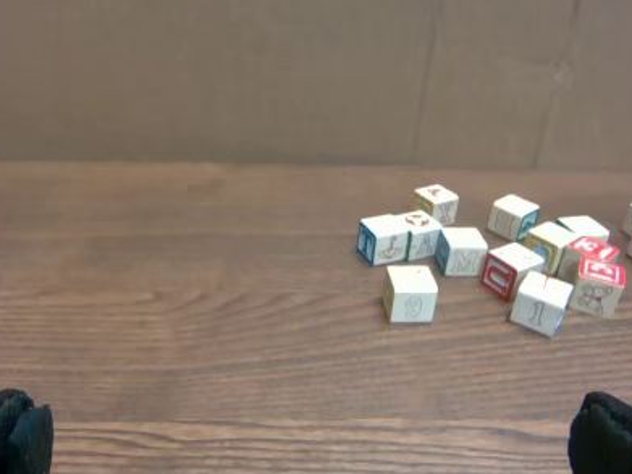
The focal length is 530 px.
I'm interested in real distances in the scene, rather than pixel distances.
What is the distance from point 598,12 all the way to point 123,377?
1.861 ft

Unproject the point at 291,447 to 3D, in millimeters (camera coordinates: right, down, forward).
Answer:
(-14, 114, 284)

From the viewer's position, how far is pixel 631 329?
38.2cm

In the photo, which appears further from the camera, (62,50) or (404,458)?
(62,50)

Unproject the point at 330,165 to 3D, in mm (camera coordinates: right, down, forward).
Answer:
(16, -83, 619)

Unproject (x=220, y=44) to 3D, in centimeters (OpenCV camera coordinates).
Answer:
(-10.1, -20.2, 54.6)

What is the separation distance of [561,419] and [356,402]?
0.119 metres

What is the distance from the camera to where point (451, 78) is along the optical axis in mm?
576

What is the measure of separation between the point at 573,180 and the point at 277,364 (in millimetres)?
441

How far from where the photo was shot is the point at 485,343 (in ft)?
1.190

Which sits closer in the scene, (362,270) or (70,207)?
(362,270)

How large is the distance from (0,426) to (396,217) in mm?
382

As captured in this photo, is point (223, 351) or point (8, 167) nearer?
point (223, 351)

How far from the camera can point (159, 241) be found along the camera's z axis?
0.456 m

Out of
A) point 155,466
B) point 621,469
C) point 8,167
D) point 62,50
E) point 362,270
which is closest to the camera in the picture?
point 621,469

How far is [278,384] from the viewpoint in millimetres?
323

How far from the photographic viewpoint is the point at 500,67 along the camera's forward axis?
572mm

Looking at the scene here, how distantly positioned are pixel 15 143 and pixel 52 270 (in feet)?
0.870

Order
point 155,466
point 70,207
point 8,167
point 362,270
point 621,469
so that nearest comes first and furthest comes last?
point 621,469 < point 155,466 < point 362,270 < point 70,207 < point 8,167

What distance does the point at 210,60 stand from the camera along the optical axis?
1.819ft

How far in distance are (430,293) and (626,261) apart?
214 mm

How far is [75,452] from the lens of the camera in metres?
0.273

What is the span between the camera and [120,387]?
1.026 ft
